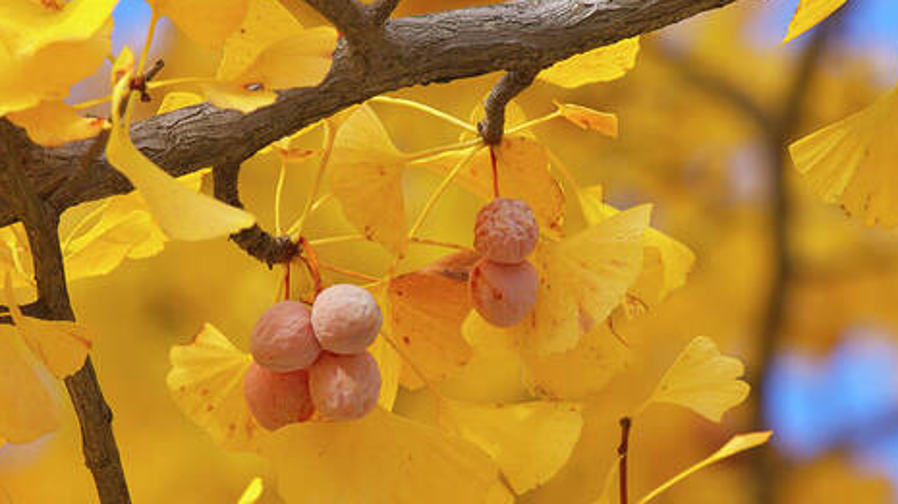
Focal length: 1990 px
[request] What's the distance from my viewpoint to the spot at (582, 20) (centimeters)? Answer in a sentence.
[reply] The estimated depth of the spot at (582, 20) from the camera is 68 centimeters.
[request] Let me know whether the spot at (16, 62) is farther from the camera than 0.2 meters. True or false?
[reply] true
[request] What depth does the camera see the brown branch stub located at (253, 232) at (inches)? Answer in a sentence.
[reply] The brown branch stub located at (253, 232) has a depth from the camera of 27 inches.
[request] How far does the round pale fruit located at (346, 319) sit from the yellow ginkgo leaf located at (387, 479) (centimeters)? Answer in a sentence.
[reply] The round pale fruit located at (346, 319) lies at a distance from the yellow ginkgo leaf located at (387, 479) of about 6 centimeters.
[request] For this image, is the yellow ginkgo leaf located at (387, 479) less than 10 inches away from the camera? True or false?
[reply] false
